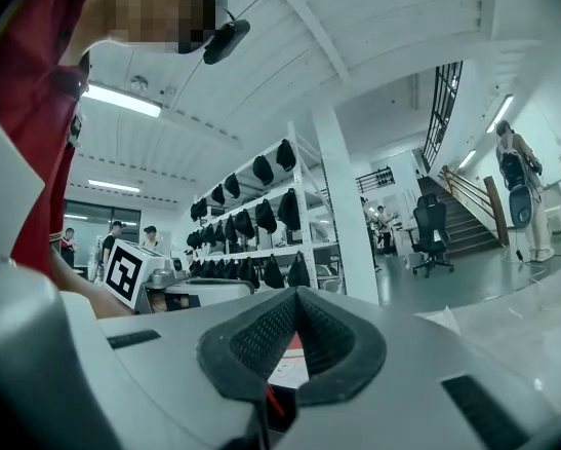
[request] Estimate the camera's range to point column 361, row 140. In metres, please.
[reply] around 5.520 metres
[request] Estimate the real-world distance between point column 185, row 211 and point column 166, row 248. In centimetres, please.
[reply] around 134.8 centimetres
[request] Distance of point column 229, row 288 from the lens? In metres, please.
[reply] around 0.192 metres
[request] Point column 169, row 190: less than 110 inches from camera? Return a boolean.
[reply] false
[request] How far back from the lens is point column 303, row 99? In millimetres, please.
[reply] around 1659 millimetres
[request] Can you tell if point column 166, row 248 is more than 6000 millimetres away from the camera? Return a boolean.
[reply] false
